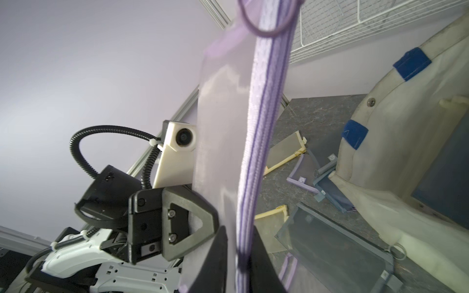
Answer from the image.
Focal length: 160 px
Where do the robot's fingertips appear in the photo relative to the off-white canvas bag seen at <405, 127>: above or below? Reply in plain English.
In the photo, the robot's fingertips are below the off-white canvas bag seen at <405, 127>.

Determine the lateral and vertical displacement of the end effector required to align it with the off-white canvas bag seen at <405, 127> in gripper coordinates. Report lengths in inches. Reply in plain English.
You'd move 12.0 inches to the right and 0.8 inches down.

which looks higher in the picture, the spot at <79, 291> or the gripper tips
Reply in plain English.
The gripper tips are higher in the picture.

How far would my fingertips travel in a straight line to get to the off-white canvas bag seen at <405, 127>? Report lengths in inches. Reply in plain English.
It's 14.8 inches.

